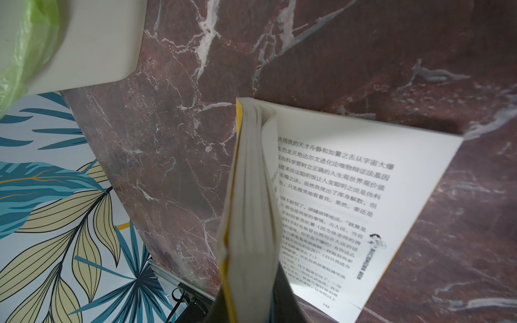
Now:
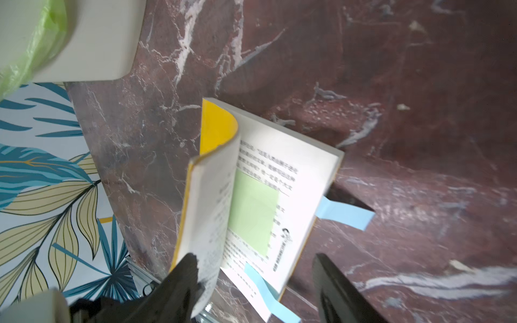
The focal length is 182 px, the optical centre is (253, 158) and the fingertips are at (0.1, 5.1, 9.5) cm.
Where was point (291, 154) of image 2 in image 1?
[380, 148]
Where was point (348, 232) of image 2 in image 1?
[447, 247]
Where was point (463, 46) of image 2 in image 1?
out of view
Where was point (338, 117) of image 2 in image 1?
[451, 105]
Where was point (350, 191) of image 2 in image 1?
[459, 200]
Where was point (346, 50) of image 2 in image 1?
[479, 7]
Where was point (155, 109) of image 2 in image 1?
[171, 110]
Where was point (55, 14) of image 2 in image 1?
[43, 2]
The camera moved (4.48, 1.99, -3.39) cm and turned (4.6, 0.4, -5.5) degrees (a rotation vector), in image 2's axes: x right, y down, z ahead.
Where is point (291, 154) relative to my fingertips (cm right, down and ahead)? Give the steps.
Match in image 1: (380, 148)
Lens distortion: small
With the camera's turn undone = (380, 148) rotated by (-4.6, -0.4, 5.5) degrees = (378, 175)
Parallax in x = 378 - 291 = 87 px
Pixels from centre = 378 - 253 = 125 px
Depth = (focal length * move right - pixels from centre * move ahead) / parallax = (182 * 4.48 - 125 * (-3.39)) / 87 = (815.36 - (-423.75)) / 87 = 1239.11 / 87 = 14.2 cm
Right of the camera = (x - centre x) * depth / focal length = (291 - 253) * 14.2 / 182 = 3.0 cm
Down from the camera = (y - centre y) * depth / focal length = (154 - 158) * 14.2 / 182 = -0.3 cm
From the fingertips = (right, down, depth) - fingertips = (3.0, -0.3, 14.2) - (0.1, 5.1, 9.5) = (2.9, -5.4, 4.7) cm
Between the fingers? no
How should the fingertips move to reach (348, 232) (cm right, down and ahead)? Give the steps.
Match in image 1: (447, 247)
Lens distortion: small
With the camera's turn undone = (447, 247) rotated by (-4.6, -0.4, 5.5) degrees = (443, 284)
Parallax in x = 443 - 348 = 95 px
Pixels from centre = 443 - 253 = 190 px
Depth = (focal length * move right - pixels from centre * move ahead) / parallax = (182 * 4.48 - 190 * (-3.39)) / 95 = (815.36 - (-644.1)) / 95 = 1459.46 / 95 = 15.4 cm
Right of the camera ≈ 8.0 cm
Down from the camera ≈ 5.9 cm
From the fingertips = (right, down, depth) - fingertips = (8.0, 5.9, 15.4) - (0.1, 5.1, 9.5) = (7.9, 0.8, 5.9) cm
Between the fingers? no
